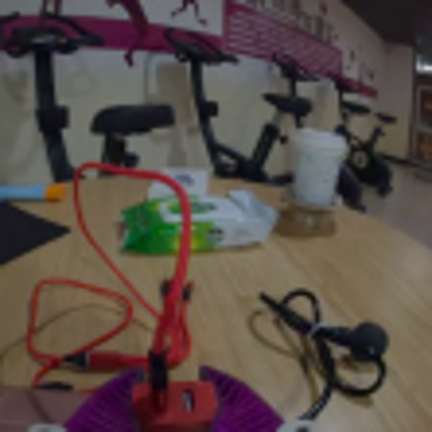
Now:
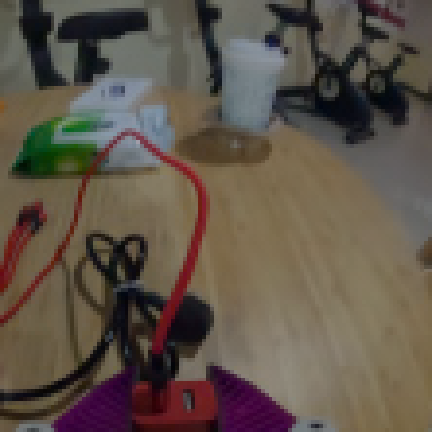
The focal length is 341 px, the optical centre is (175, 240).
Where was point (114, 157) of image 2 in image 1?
[228, 234]
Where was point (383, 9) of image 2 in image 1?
[356, 83]
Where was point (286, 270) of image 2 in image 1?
[397, 306]
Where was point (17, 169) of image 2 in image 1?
[131, 247]
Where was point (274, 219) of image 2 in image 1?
[369, 273]
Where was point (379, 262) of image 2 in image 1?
out of view
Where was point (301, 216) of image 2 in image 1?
[385, 268]
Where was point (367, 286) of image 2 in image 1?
out of view
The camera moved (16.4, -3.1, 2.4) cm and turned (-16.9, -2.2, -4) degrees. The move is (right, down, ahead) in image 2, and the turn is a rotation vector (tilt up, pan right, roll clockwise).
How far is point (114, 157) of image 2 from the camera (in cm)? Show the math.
In image 1: (228, 234)
Lens distortion: small
With the camera's turn undone = (228, 234) rotated by (16.9, 2.2, 4) degrees = (249, 134)
Shift in x = 249 - 114 = 135 px
Pixels from centre = 249 - 175 = 74 px
Depth = (focal length · move right - pixels from centre · move ahead) / shift = (341 · 16.4 - 74 · 2.4) / 135 = (5592.4 - 177.6) / 135 = 5414.8 / 135 = 40.1 cm
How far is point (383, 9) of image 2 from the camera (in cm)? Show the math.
In image 1: (356, 83)
Lens distortion: too large to triangulate
Depth by eye ≈ 351.8 cm
